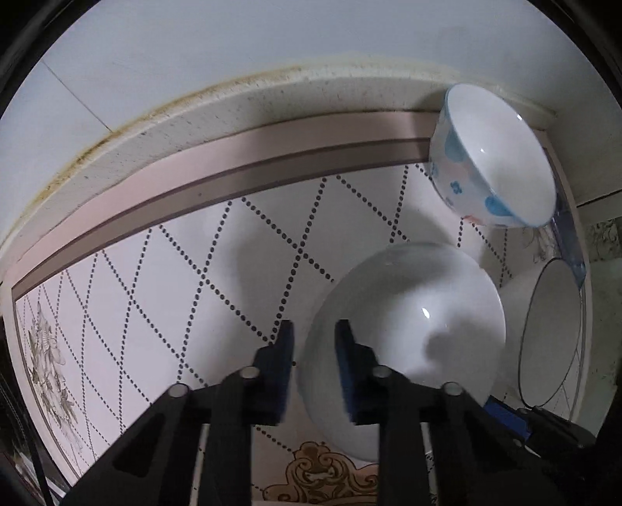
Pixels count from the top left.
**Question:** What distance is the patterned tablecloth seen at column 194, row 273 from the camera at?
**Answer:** 15.0 cm.

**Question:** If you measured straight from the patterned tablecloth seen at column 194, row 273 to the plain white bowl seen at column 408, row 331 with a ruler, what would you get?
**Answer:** 14.9 cm.

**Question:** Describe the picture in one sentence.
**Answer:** A black two-fingered gripper reaches over a pale surface with a dotted diamond pattern, where several white dishes sit, one of them decorated in blue.

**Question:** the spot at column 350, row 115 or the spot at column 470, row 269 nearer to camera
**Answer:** The spot at column 470, row 269.

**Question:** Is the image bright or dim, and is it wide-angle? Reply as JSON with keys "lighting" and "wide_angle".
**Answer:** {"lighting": "dim", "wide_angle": true}

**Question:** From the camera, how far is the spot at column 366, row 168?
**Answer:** 16.4 cm.

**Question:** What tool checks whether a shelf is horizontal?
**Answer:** A spirit level

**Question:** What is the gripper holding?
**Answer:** Nothing; its jaws are open

